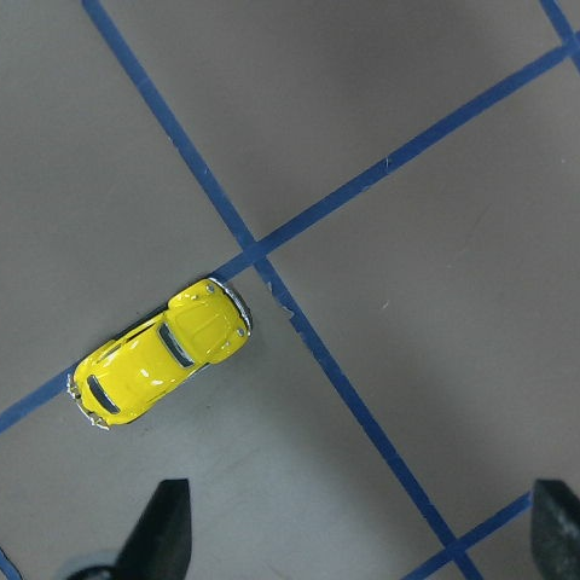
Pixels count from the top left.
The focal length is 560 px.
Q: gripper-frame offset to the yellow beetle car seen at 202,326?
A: Left by 75 mm, up by 21 mm and forward by 157 mm.
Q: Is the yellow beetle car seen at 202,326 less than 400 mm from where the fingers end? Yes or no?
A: Yes.
